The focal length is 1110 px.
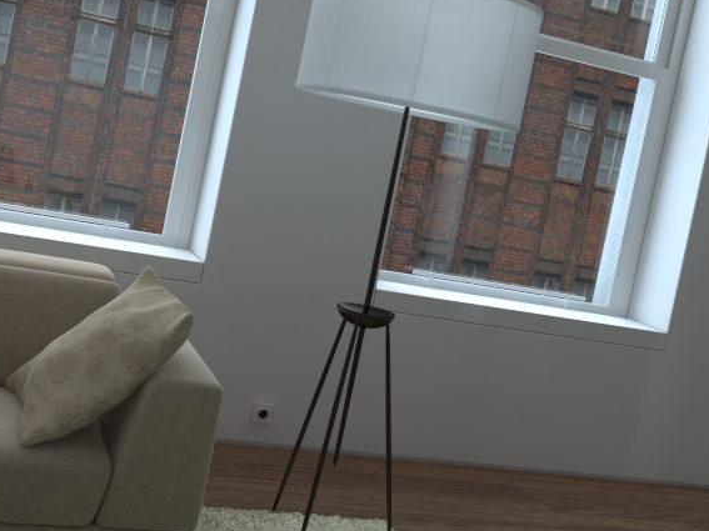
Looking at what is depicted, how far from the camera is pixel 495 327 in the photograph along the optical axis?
15.1ft

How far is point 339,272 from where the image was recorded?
4348 millimetres

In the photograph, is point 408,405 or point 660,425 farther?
point 660,425

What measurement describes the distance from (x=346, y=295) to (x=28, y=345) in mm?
1542

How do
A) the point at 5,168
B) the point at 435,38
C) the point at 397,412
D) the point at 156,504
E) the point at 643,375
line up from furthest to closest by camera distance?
the point at 643,375, the point at 397,412, the point at 5,168, the point at 435,38, the point at 156,504

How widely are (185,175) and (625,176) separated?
6.66 feet

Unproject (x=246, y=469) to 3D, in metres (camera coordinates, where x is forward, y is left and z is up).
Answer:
(4.06, 0.39, -0.73)

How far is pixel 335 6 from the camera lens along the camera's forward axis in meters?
3.12

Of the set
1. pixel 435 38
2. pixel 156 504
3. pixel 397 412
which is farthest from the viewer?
pixel 397 412

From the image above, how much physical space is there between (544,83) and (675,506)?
1.89 meters

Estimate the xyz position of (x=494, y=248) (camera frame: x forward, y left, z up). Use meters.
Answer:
(4.92, -0.62, 0.08)

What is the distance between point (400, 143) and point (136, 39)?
1428 millimetres

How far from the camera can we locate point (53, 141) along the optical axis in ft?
13.9

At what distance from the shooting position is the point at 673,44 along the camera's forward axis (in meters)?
5.05

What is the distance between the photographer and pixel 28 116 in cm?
420

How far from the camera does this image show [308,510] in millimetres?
3310

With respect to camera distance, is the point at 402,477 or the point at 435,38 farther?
the point at 402,477

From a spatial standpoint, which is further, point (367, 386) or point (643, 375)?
point (643, 375)

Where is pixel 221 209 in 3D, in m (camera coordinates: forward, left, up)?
(4.16, 0.50, 0.21)

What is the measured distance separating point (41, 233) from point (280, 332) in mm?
966

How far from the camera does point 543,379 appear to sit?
4721 mm

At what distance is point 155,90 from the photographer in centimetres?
433

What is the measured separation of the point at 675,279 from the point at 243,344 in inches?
77.0
